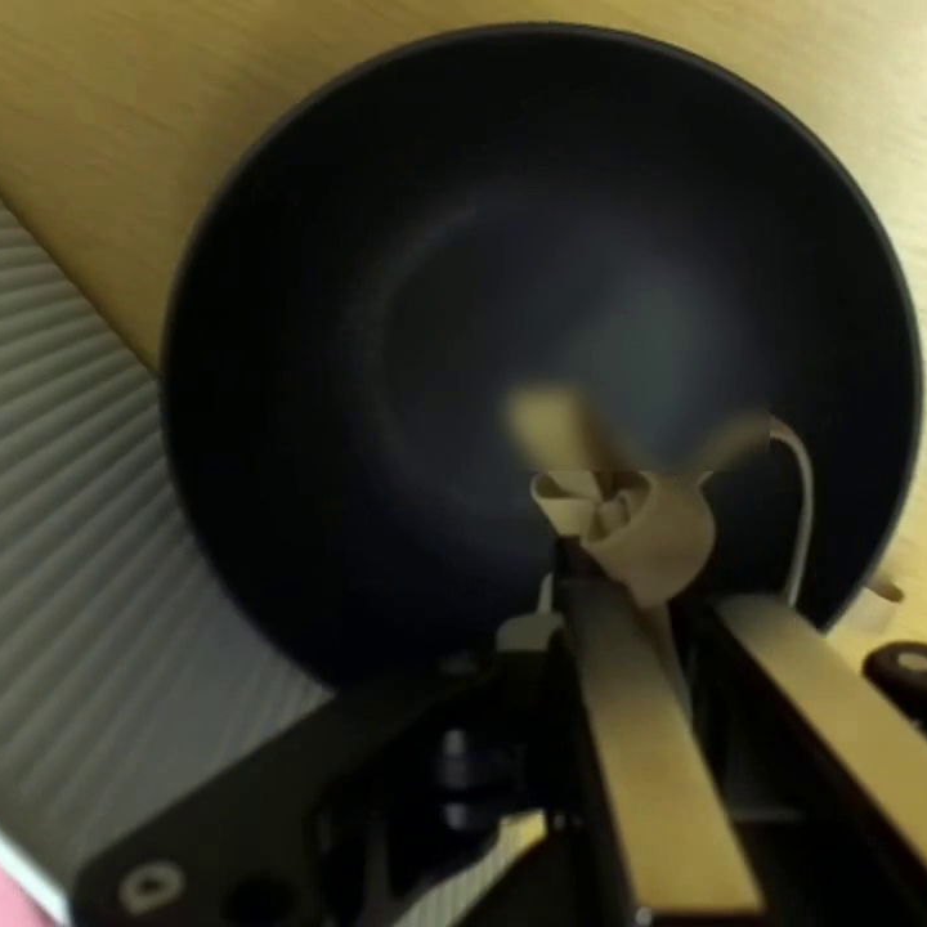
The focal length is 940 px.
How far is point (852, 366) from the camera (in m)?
0.225
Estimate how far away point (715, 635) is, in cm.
13.2
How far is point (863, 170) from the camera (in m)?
0.248
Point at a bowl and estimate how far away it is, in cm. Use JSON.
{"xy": [344, 233], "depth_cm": 25.2}
